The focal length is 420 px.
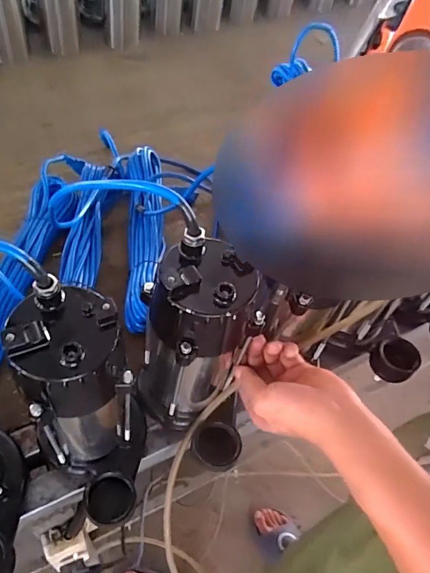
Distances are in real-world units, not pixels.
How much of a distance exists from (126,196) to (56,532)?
0.534 m

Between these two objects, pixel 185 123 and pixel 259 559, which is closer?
pixel 185 123

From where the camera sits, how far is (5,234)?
0.677 metres

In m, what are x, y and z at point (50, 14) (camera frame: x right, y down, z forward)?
(-0.377, -0.599, 0.963)

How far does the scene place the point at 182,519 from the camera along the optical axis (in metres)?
1.126

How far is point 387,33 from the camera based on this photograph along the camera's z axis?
0.217 metres

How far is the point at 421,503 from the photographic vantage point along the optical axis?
31.7cm

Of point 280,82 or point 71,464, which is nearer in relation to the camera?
point 71,464

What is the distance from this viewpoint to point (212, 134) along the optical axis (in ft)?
2.948

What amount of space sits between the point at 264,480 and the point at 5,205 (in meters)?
1.040

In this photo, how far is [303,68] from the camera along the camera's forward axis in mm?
818

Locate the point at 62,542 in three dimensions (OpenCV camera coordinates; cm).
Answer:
(-20.3, 34.0, 49.4)

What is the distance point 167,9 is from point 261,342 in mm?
1020

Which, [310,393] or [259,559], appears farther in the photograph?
[259,559]

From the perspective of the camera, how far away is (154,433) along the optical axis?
0.490 metres

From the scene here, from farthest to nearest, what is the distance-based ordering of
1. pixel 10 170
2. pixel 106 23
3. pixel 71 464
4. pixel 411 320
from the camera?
pixel 106 23 → pixel 10 170 → pixel 411 320 → pixel 71 464

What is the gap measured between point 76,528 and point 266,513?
0.829m

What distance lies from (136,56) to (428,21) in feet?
3.307

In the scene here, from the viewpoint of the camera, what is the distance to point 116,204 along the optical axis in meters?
0.690

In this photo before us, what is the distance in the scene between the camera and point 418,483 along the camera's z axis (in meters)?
0.327

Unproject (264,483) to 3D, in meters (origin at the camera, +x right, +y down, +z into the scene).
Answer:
(0.144, 0.604, 1.228)

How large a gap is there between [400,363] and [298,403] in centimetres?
25.5

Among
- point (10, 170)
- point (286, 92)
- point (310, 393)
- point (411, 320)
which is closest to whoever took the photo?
point (310, 393)
